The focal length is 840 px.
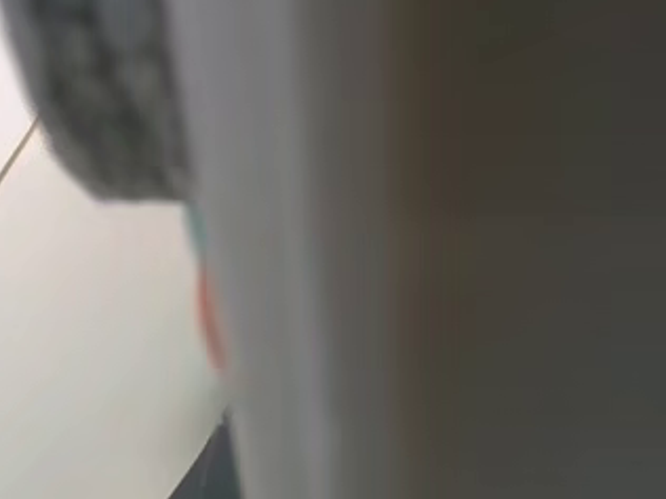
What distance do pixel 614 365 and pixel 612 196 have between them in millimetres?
11

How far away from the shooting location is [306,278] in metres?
0.036

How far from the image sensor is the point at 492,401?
0.043 m

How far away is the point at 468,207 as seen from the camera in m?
0.038

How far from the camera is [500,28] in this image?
36 millimetres

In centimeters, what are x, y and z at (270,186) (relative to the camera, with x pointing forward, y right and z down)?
(3.6, -0.3, -0.3)

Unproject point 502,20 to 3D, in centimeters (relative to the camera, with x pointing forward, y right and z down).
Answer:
(3.6, 0.7, -1.0)

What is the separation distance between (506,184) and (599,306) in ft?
0.039

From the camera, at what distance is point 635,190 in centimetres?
4.2

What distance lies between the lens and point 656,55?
39 mm

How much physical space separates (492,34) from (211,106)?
0.012 metres

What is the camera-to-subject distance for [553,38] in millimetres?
37

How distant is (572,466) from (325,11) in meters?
0.030

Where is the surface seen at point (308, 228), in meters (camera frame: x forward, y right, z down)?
(0.035, -0.001, -0.001)

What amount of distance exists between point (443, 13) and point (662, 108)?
0.51 inches

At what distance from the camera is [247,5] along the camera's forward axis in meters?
0.033

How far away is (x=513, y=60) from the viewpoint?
3.6cm
